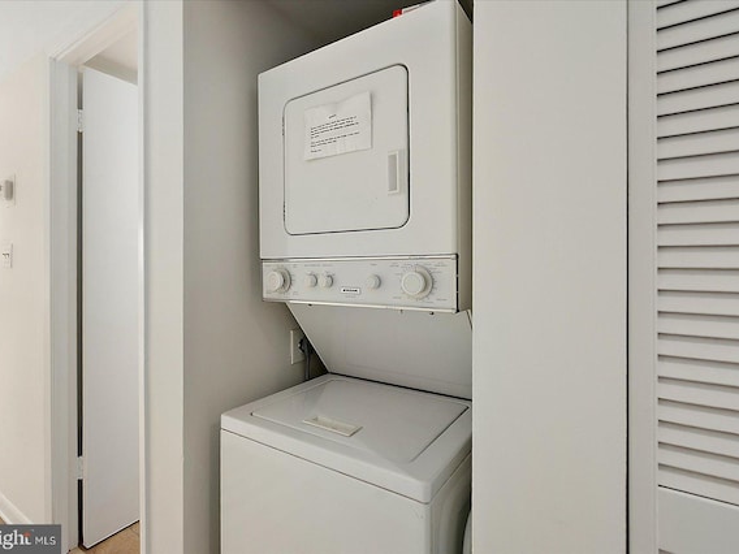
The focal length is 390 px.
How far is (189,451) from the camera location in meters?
1.45

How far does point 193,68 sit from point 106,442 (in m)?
2.13

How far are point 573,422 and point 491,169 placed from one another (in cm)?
52

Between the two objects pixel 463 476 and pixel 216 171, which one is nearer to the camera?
pixel 463 476

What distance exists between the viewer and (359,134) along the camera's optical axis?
48.5 inches

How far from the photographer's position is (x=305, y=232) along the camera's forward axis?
140 centimetres

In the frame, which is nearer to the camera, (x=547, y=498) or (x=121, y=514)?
(x=547, y=498)

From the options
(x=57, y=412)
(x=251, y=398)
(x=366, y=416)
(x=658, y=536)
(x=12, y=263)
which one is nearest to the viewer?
(x=658, y=536)

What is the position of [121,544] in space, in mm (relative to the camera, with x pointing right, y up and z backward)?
(-1427, -1545, -2340)

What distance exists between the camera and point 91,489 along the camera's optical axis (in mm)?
2292

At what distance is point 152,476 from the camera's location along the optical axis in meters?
1.55

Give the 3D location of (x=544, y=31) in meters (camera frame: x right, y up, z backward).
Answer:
(0.34, 0.48, -0.75)

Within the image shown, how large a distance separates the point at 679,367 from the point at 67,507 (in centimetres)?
289

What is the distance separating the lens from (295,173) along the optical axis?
4.64 feet

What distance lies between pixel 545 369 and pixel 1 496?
354 cm

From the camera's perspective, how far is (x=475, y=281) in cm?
84

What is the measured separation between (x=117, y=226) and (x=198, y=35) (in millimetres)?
1403

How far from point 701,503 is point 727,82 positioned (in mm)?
699

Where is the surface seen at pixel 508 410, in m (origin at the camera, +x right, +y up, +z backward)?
(0.28, -0.27, -0.79)

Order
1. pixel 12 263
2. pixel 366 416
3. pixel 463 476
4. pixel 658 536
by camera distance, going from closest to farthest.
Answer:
pixel 658 536 → pixel 463 476 → pixel 366 416 → pixel 12 263

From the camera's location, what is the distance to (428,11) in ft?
3.63

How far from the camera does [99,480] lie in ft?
7.63

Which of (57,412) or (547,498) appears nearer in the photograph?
(547,498)
